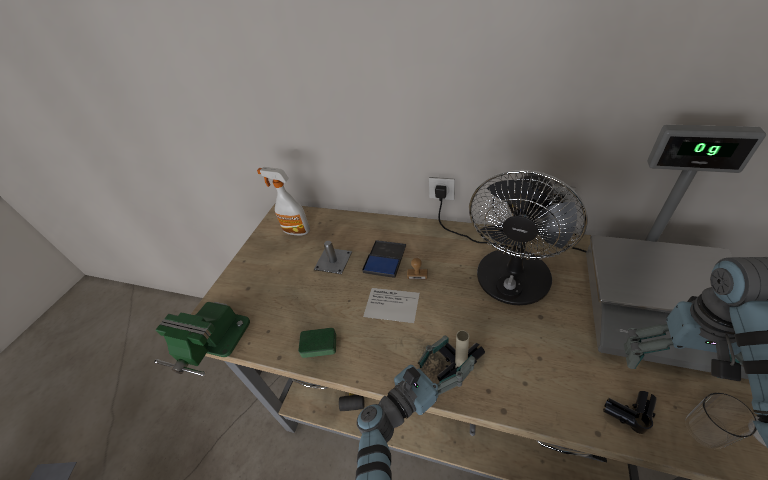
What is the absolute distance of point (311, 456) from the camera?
1.62 meters

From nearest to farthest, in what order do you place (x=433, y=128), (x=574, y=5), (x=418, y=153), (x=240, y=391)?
(x=574, y=5)
(x=433, y=128)
(x=418, y=153)
(x=240, y=391)

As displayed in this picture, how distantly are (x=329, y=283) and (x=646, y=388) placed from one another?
2.804ft

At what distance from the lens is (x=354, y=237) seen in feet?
4.21

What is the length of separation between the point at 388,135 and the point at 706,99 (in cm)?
77.5

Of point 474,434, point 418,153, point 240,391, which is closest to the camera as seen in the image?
point 418,153

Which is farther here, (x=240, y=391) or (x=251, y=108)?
(x=240, y=391)

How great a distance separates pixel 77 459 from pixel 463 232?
6.900 feet

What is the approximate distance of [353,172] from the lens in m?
1.26

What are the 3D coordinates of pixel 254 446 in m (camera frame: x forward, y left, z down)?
(1.680, 0.600, 0.957)

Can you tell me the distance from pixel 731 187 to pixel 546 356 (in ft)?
2.15

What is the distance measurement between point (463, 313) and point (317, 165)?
710mm

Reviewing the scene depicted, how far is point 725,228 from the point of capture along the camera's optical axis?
3.351 ft

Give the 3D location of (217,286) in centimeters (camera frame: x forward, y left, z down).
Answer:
(119.5, 54.9, 15.3)

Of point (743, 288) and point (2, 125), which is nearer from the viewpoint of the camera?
point (743, 288)

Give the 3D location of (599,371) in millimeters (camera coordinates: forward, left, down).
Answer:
(854, -508, 310)

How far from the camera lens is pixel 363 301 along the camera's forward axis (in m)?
1.08

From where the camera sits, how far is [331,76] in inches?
40.75

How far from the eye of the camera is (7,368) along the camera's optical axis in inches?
84.95

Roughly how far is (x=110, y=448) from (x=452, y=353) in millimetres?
1855

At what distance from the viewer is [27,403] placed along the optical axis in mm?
1978

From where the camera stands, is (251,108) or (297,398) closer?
(251,108)

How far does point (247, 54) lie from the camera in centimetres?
106.1
